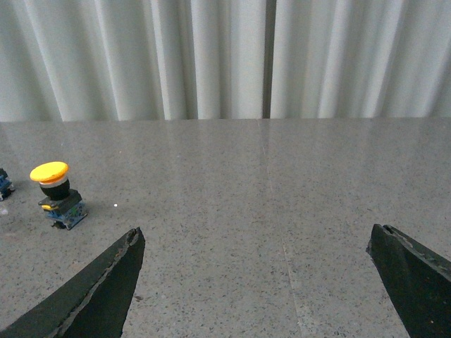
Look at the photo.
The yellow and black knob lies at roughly 30.9 centimetres from the camera.
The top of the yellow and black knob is 7.7 centimetres above the tabletop.
